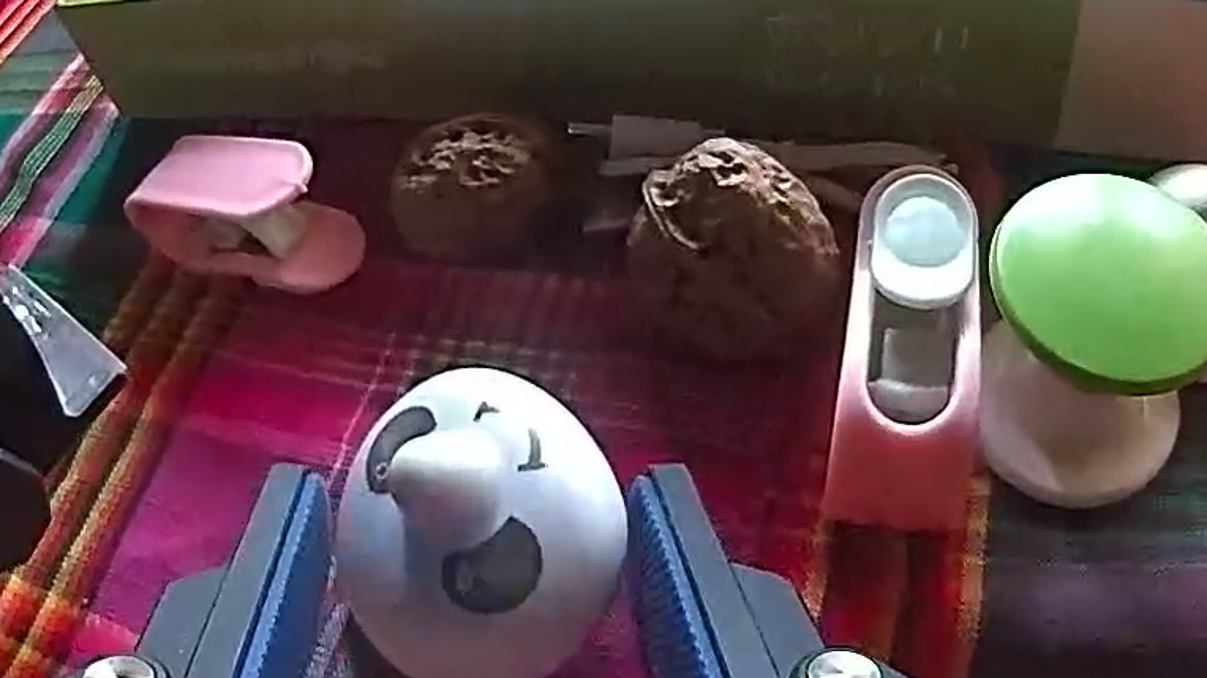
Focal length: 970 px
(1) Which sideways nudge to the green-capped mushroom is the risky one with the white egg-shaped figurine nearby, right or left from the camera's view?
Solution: Left
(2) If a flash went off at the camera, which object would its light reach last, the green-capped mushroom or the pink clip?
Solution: The pink clip
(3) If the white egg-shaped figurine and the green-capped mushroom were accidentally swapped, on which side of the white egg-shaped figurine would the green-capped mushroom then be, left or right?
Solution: Left
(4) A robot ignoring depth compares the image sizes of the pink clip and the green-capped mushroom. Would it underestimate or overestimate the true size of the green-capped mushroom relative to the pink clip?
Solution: Overestimate
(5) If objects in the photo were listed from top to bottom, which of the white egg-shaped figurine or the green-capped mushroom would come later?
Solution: The white egg-shaped figurine
